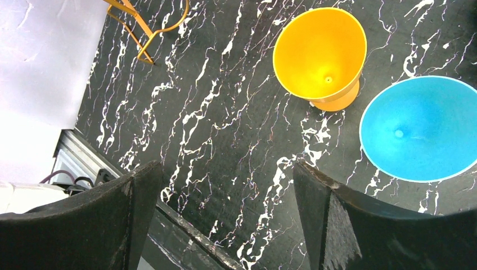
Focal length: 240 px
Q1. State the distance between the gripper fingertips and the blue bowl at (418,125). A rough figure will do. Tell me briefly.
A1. Distance is 24 cm.

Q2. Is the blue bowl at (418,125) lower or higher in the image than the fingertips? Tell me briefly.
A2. The blue bowl at (418,125) is higher in the image.

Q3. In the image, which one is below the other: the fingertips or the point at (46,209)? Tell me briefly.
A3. The point at (46,209) appears below the fingertips in the image.

